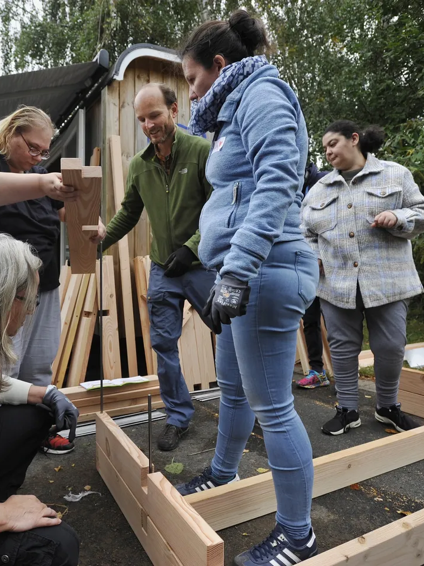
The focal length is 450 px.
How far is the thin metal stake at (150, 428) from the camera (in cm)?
165.6
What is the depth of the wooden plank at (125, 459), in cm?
195.4
